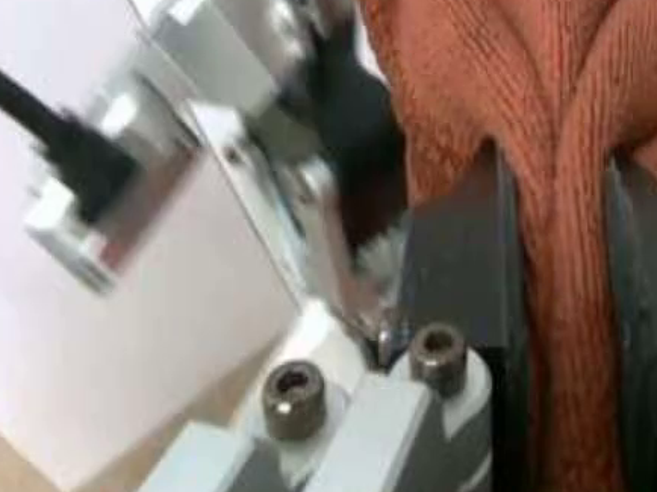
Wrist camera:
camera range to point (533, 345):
112mm
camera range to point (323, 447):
89mm
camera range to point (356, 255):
236mm
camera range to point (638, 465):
94mm
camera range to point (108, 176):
215mm
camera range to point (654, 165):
125mm
